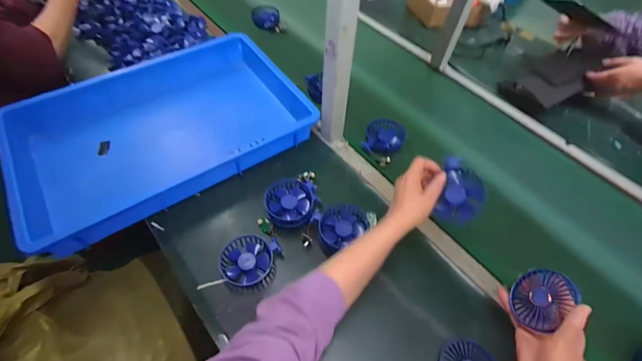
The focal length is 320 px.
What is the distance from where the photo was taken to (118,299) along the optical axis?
0.90 metres

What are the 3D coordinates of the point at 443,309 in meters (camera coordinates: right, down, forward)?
(0.207, 0.218, 0.551)

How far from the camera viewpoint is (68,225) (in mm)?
659

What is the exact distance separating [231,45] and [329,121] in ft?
1.24

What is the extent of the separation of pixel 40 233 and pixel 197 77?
48.3 centimetres

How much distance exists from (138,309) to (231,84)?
664 mm

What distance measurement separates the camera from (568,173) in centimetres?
73.4

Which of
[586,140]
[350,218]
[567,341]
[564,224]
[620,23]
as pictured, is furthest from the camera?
[620,23]

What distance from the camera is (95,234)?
0.59 m

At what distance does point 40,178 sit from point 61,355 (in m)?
0.47

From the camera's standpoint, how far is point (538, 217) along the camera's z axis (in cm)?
77.5

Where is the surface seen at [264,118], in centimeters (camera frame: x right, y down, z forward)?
(-16.2, -17.9, 93.5)

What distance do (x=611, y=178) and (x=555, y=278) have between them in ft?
1.47

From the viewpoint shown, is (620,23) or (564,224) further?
(620,23)

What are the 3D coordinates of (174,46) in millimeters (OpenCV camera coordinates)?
(-401, -366, 890)

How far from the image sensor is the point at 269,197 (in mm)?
618

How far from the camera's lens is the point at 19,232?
556mm

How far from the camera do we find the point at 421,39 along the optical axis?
1.04m

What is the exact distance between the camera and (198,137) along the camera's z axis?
34.67 inches

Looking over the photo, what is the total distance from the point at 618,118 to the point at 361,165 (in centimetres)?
76.4

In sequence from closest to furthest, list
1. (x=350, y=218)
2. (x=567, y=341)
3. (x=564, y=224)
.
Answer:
(x=567, y=341), (x=350, y=218), (x=564, y=224)

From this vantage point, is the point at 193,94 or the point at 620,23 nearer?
the point at 193,94

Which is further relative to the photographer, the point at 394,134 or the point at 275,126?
the point at 275,126
